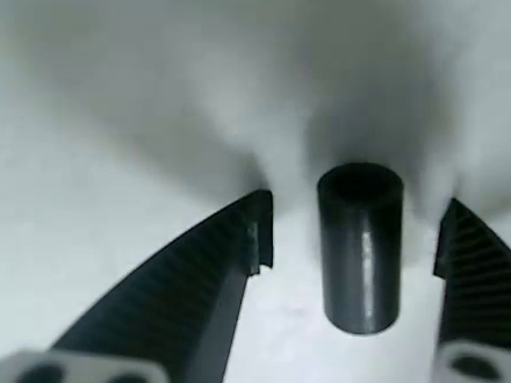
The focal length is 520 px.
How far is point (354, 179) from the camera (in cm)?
11.1
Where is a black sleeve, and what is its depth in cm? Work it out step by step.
Pixel: (362, 245)
Endpoints: (360, 163), (360, 334)
Size in the image = 334 - 163 = 171 px
Real size ≈ 3.9 cm
Distance from the camera = focal length · real size / size in the image = 520 · 3.9 / 171 = 11.9 cm
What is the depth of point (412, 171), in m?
0.116
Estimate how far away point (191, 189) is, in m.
0.119
